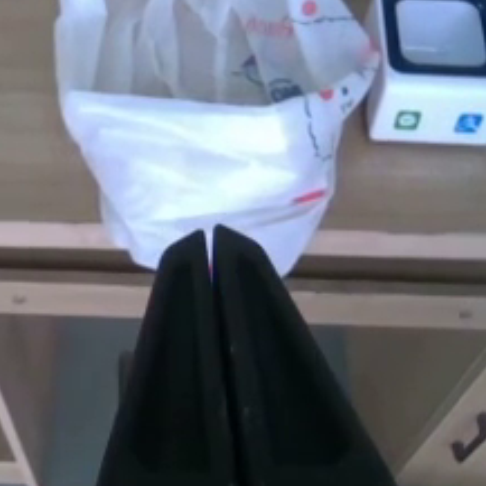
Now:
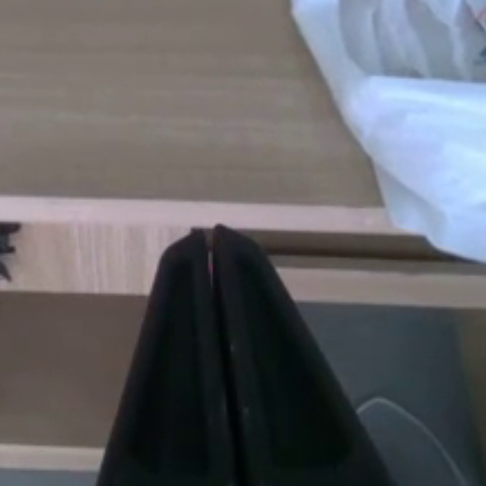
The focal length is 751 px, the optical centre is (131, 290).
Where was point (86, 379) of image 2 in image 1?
out of view
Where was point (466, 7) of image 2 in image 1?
[235, 18]
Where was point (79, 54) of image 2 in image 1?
out of view
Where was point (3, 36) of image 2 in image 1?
out of view
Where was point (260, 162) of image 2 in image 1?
out of view
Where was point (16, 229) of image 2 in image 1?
out of view
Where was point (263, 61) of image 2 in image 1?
[22, 75]
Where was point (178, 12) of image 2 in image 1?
out of view
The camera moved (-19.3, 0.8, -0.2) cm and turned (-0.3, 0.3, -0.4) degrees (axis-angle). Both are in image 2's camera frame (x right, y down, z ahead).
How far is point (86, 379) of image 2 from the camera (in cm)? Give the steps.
Same point in image 1: out of view, so can't triangulate
Depth by eye ≈ 105.4 cm
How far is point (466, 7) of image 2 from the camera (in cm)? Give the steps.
Same point in image 1: (235, 18)
Lens distortion: small
Without the rotation = (235, 18) rotated by (0.3, -0.3, 0.4) degrees = (233, 14)
Parallax in x = 233 - 466 = -233 px
Pixels from centre = 233 - 131 = 102 px
Depth = (focal length · move right - pixels from centre · move ahead) / parallax = (751 · (-19.3) - 102 · (-0.2)) / (-233) = (-14494.3 - (-20.4)) / (-233) = -14473.9 / (-233) = 62.1 cm
